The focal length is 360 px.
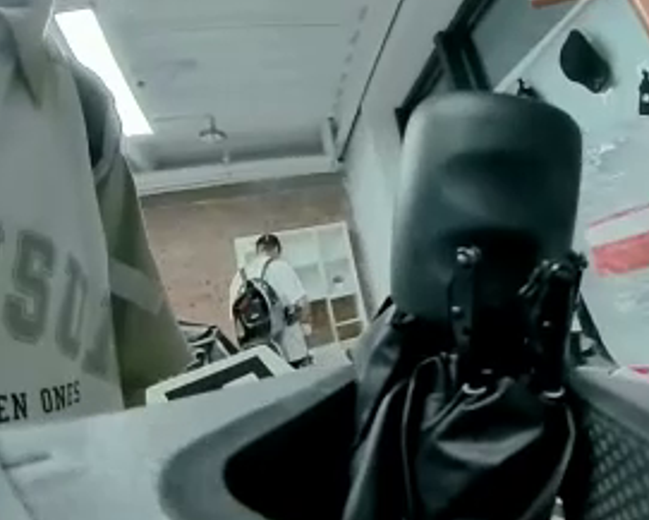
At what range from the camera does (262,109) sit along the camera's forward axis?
287.0 centimetres

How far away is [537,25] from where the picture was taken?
3.868ft

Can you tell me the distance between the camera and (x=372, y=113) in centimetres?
267.0

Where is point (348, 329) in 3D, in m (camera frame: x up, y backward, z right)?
(-0.615, -3.292, 0.197)

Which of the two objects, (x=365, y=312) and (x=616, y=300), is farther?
(x=365, y=312)

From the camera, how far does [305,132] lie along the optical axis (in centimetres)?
340.2

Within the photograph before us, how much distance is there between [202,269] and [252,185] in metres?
0.898

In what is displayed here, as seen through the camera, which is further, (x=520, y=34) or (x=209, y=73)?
(x=209, y=73)

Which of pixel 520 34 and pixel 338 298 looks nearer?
pixel 520 34

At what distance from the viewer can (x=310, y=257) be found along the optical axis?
335.3 cm

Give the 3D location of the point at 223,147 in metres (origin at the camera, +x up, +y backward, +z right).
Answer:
(0.965, -3.260, -0.928)

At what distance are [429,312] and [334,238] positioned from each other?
3279 mm

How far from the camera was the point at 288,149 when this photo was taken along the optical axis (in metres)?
3.533

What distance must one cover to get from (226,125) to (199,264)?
4.063 ft

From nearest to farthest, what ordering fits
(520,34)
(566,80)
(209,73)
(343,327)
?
(566,80)
(520,34)
(209,73)
(343,327)

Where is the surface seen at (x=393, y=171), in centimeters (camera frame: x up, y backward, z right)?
(65.2, -260.6, 49.3)

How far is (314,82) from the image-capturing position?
2.613 m

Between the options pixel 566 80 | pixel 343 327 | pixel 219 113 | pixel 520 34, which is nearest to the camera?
pixel 566 80

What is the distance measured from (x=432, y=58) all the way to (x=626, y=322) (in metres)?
2.118

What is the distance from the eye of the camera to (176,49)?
2032 millimetres

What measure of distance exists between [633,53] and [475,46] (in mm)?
1127

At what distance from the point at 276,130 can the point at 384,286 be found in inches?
66.59

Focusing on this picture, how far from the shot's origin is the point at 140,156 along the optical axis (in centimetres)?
316.7
